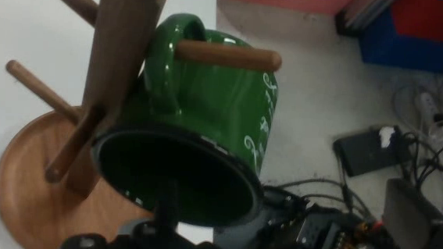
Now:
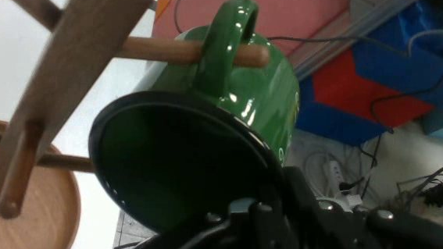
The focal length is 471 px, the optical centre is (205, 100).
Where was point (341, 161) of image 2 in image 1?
[433, 91]
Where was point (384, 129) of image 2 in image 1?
out of view
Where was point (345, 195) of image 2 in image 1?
[441, 126]
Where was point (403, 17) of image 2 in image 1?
out of view
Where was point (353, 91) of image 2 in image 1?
[437, 17]
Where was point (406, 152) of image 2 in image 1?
out of view
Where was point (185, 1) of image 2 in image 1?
out of view
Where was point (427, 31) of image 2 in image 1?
out of view
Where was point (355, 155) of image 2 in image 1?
out of view
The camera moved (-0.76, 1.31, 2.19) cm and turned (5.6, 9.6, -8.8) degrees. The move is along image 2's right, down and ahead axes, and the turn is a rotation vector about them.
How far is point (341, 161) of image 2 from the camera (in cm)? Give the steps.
Same point in image 1: (433, 91)
Lens distortion: small
With the camera's turn undone = (433, 91) rotated by (-5.6, -9.6, 8.8) degrees = (339, 163)
Disparity in x = 339 - 341 = -2 px, too small to triangulate
Estimated depth ≈ 156.5 cm
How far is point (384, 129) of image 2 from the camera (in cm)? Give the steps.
Same point in image 1: out of view, so can't triangulate
Estimated depth ≈ 148.2 cm
